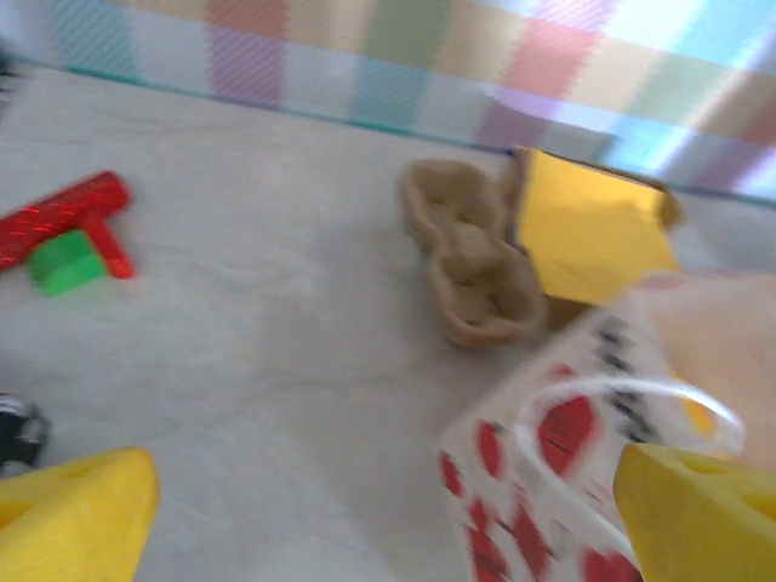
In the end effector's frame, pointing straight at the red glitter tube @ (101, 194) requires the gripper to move down.
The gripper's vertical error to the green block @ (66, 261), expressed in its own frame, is 7.7cm down.
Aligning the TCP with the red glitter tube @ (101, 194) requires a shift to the left.
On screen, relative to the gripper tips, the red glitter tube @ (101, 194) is higher.
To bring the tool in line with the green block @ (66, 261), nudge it left.
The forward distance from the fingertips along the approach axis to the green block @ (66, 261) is 29.9cm.
